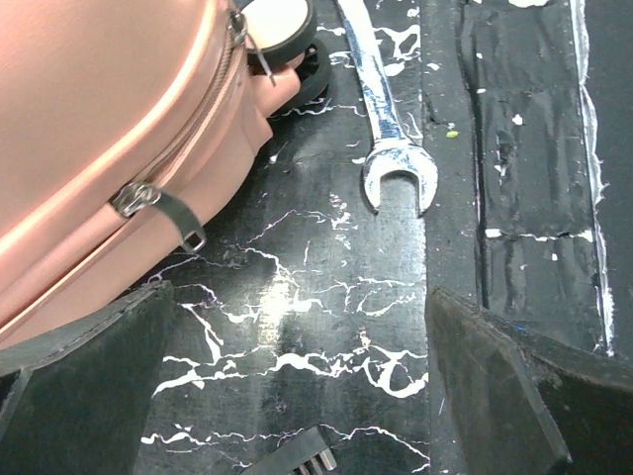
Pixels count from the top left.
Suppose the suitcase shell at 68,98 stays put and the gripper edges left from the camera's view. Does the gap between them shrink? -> yes
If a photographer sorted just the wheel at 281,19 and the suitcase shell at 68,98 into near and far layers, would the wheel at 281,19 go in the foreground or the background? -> the background
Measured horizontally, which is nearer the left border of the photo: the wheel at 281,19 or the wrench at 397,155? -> the wheel
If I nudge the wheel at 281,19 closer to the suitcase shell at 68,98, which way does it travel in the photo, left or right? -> left
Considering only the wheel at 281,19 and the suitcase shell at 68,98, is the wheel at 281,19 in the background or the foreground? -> the background
